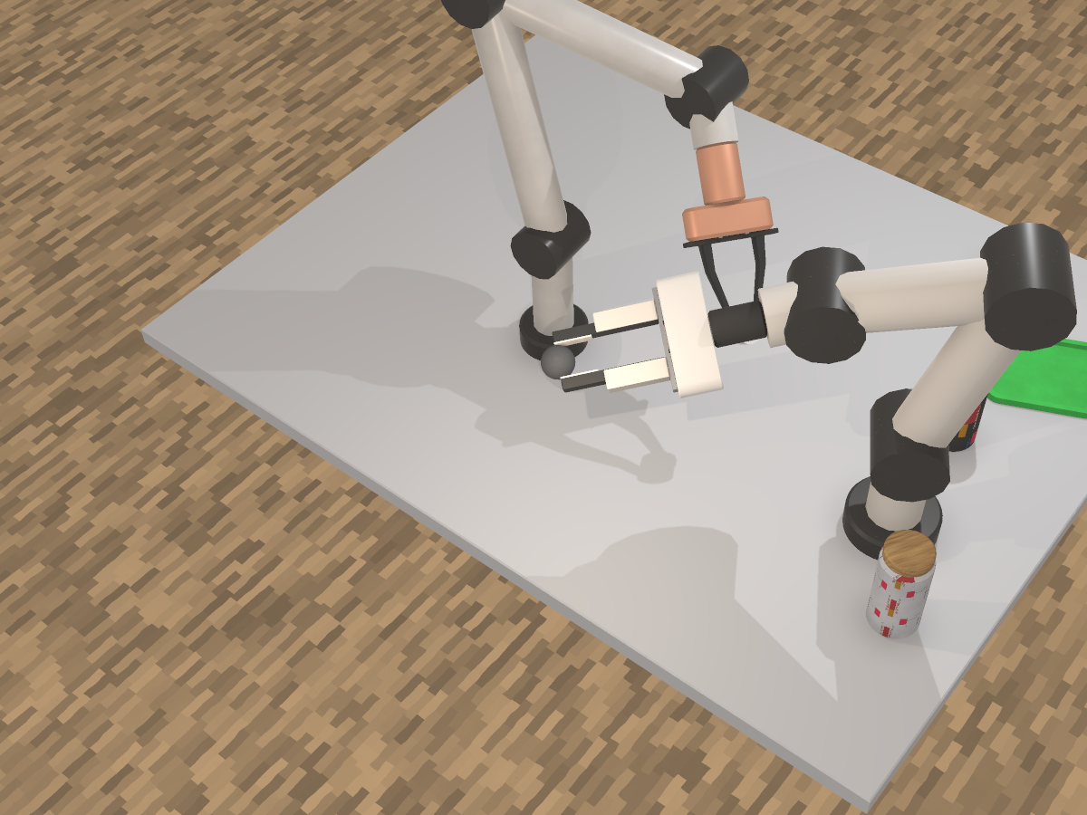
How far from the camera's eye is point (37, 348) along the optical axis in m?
3.156

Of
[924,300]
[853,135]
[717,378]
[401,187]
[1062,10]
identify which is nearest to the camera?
[924,300]

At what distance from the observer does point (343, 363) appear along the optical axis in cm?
206.4

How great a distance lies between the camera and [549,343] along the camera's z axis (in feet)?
6.657

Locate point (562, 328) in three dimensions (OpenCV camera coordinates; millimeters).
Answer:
(25, -107, 2030)

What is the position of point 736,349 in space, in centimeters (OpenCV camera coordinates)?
(26.6, -8.0, 206.0)

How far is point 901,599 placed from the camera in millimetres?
1677

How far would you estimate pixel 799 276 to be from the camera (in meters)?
1.674

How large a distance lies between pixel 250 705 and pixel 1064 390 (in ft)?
4.696

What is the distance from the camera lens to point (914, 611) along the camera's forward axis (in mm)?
1699

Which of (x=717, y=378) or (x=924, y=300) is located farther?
(x=717, y=378)

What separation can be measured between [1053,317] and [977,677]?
1228 millimetres

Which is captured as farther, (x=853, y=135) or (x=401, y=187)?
(x=853, y=135)

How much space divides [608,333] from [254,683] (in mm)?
1193

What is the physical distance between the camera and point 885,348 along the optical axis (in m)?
2.053

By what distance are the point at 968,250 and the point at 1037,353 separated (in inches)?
8.60

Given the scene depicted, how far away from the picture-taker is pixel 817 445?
6.371ft

